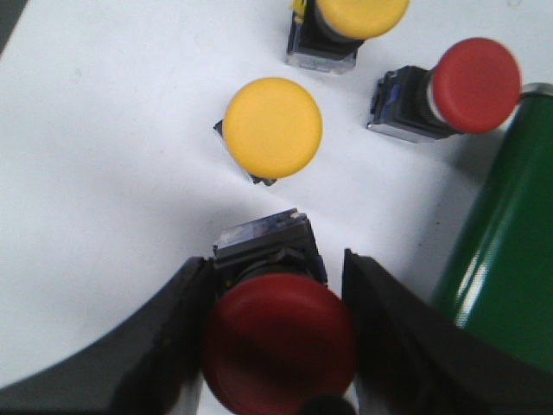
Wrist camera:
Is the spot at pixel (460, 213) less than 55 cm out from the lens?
yes
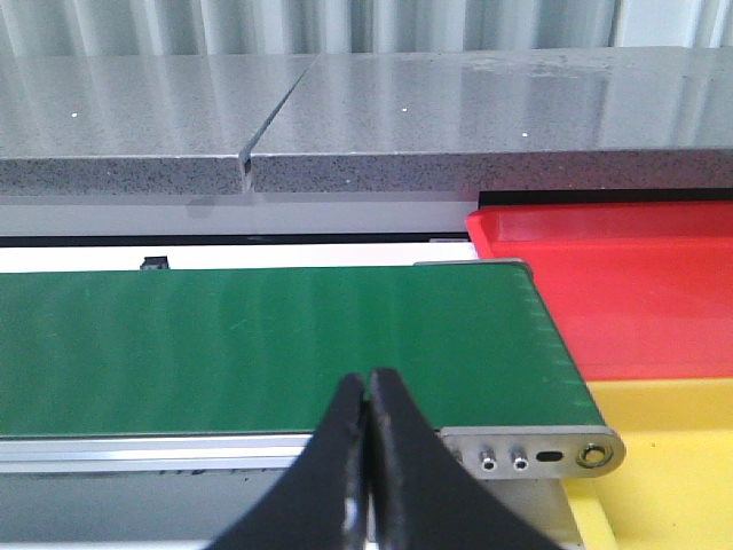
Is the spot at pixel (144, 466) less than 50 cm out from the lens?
yes
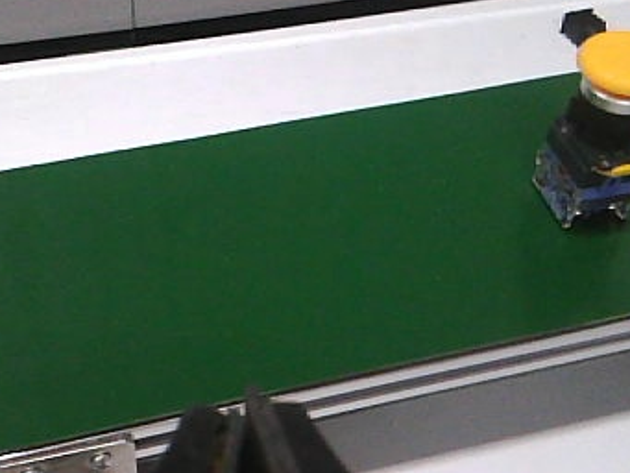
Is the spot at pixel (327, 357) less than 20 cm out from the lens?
no
